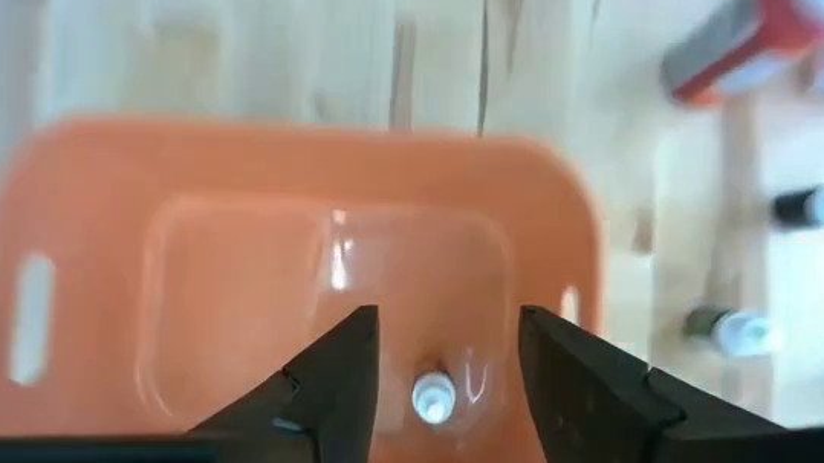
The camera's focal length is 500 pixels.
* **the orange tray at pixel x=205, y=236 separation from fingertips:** 17.3 centimetres
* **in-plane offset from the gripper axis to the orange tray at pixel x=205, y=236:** left: 11.1 centimetres / down: 2.3 centimetres
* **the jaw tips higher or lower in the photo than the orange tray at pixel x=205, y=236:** lower
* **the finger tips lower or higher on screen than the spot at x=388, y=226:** lower
